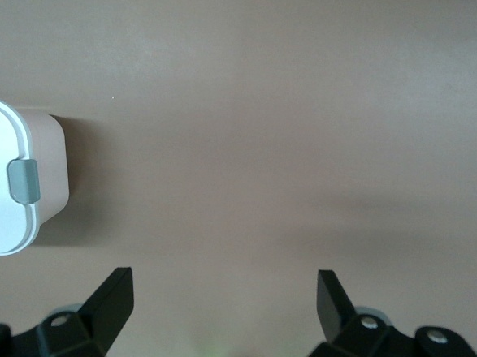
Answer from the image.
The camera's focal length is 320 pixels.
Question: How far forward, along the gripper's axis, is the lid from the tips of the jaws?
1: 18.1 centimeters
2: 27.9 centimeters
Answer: 2: 27.9 centimeters

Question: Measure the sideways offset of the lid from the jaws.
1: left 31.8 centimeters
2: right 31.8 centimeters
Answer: 1: left 31.8 centimeters

